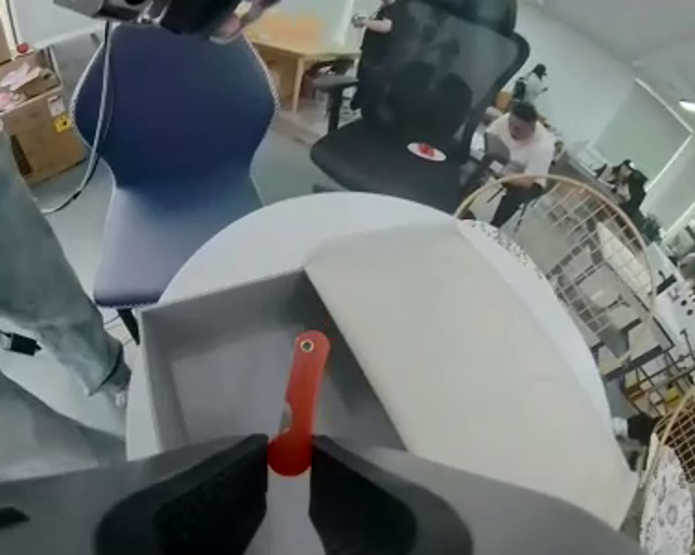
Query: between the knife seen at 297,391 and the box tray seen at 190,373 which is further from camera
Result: box tray
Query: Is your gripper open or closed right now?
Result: Mostly closed, around a red object
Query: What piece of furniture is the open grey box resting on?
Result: A round white table
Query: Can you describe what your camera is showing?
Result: My gripper is at a slim red object over an open grey box on a round white table, with chairs and several people in the room behind it.
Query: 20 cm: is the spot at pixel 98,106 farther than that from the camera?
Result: yes
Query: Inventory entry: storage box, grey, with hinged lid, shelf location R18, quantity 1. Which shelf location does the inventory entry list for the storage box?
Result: R18
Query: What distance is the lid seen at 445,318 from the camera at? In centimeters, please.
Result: 17.0
